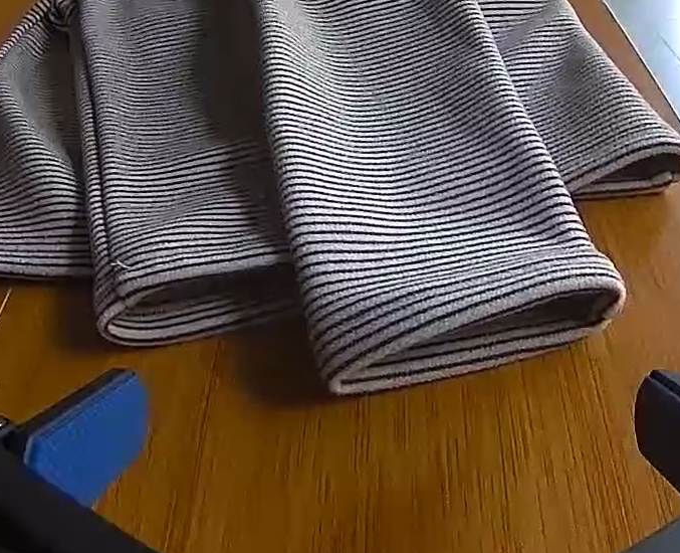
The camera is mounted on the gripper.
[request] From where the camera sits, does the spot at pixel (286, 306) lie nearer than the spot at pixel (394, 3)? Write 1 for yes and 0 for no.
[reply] 1
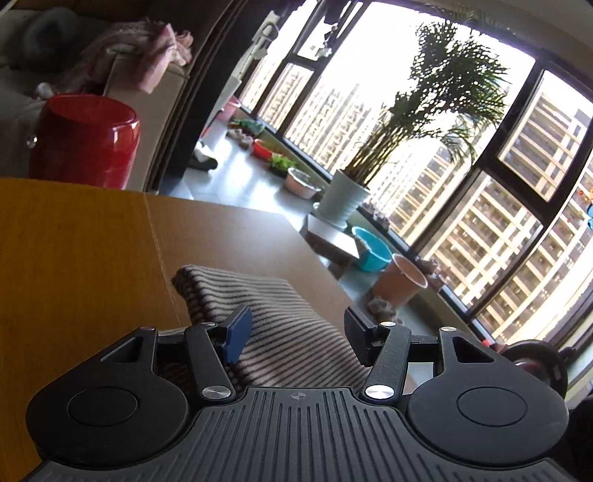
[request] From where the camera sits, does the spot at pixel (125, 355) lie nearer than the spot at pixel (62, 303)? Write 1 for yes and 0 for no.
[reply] 1
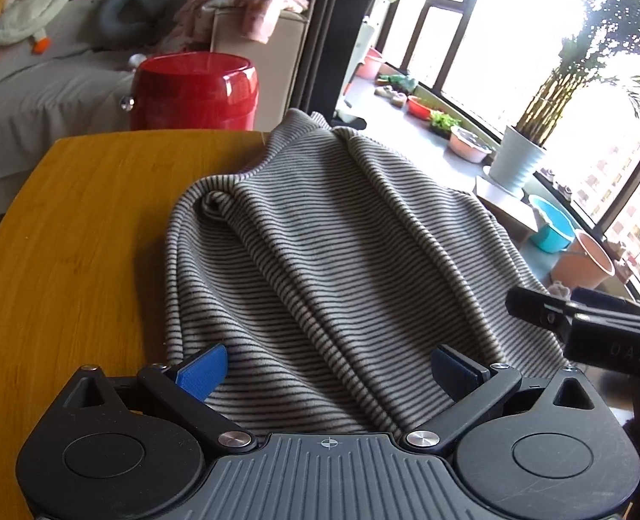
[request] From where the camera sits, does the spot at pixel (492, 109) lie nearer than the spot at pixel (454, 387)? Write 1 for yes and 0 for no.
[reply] 0
